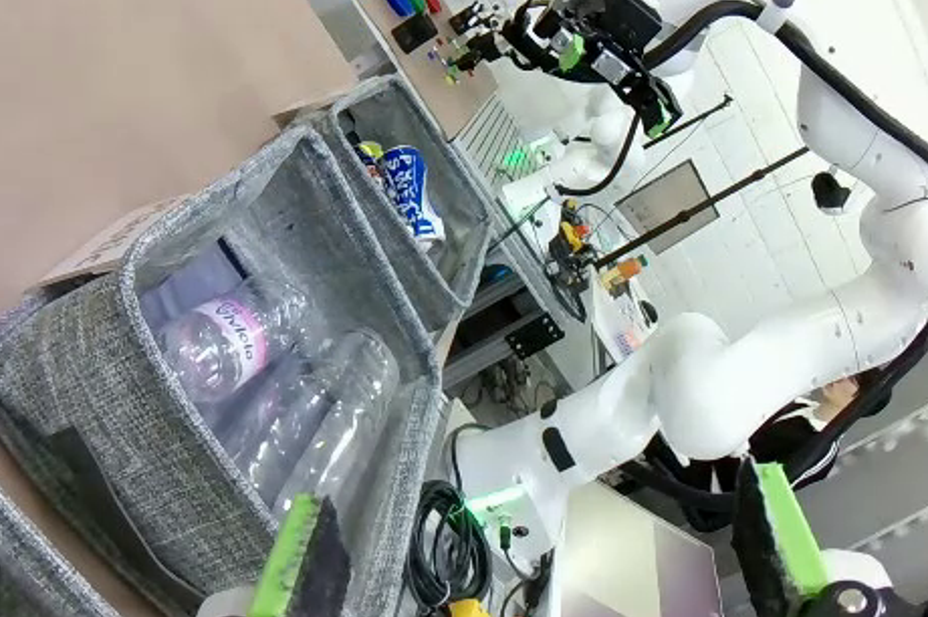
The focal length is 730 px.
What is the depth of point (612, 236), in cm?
262.2
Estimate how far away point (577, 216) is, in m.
2.374
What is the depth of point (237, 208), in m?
0.426
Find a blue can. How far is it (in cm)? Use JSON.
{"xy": [404, 160], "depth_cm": 78.5}
